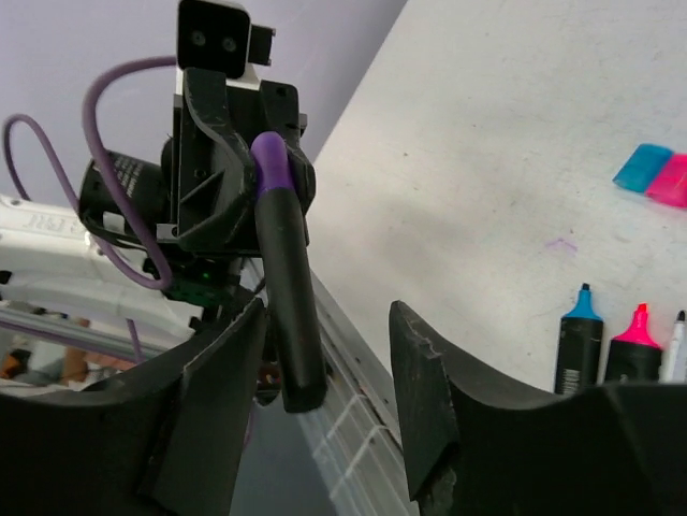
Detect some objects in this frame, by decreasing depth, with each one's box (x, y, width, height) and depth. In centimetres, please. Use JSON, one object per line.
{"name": "blue marker cap", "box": [613, 144, 61, 50], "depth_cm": 29.0}
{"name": "blue marker cap", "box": [562, 283, 40, 37], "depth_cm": 28.5}
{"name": "blue highlighter", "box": [554, 283, 49, 112], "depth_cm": 27.8}
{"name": "pink marker cap", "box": [613, 303, 48, 46], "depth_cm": 25.4}
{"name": "pink highlighter", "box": [604, 303, 58, 80], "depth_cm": 24.9}

